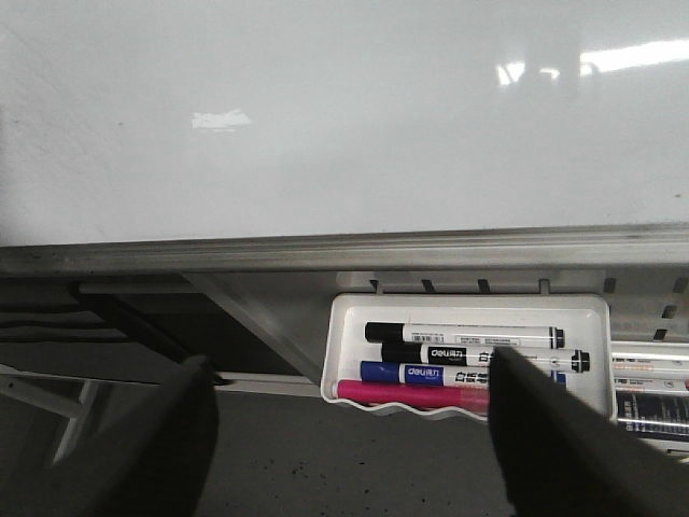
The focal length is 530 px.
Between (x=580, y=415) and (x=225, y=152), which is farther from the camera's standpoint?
(x=225, y=152)

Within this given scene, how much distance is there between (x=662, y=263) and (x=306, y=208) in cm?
16.4

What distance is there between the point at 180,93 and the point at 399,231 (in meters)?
0.13

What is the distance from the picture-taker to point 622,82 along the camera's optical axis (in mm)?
208

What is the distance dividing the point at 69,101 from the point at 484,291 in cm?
29.6

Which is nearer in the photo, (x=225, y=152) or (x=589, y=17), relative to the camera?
(x=589, y=17)

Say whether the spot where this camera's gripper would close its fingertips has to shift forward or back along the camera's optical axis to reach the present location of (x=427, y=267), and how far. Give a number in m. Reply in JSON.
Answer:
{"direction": "forward", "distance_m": 0.142}

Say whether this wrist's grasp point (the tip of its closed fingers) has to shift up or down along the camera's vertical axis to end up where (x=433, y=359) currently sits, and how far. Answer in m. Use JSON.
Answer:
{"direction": "down", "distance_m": 0.052}

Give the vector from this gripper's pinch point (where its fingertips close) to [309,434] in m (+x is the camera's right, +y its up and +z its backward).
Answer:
(-0.085, -0.371, -1.020)

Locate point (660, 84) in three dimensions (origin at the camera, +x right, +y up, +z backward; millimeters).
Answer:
(120, 62, -204)

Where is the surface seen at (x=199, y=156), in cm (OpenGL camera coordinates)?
(-8.0, 4.9, -28.4)

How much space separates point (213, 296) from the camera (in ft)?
1.46

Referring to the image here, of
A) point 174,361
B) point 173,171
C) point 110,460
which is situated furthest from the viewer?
point 174,361

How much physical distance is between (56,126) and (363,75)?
188 millimetres

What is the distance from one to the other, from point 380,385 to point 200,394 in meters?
0.31

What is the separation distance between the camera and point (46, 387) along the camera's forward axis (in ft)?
3.96

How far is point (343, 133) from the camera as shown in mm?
253

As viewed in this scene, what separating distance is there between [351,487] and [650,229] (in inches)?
38.17

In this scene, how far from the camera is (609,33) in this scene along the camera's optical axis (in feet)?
0.67

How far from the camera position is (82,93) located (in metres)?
0.29

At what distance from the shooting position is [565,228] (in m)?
0.23

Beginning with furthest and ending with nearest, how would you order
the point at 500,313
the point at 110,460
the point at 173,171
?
1. the point at 500,313
2. the point at 173,171
3. the point at 110,460

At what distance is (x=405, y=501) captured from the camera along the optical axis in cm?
100.9

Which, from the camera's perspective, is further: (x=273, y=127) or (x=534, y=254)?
(x=273, y=127)

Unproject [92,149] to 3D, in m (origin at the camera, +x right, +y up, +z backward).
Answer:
(-0.147, 0.056, -0.305)

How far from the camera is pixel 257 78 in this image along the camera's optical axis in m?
0.26

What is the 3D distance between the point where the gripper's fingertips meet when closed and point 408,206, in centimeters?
14.9
